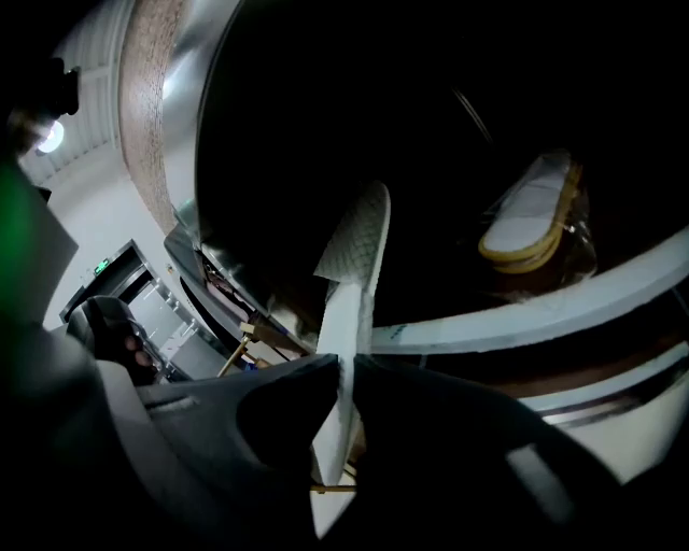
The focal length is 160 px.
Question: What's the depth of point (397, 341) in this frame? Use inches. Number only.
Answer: 6.2

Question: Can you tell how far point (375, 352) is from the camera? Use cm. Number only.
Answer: 17.9

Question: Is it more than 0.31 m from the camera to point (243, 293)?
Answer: No.

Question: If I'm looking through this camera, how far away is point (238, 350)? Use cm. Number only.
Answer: 75.8

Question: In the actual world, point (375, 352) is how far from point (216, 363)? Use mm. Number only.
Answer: 3518

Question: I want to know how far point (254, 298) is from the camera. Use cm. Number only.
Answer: 19.1

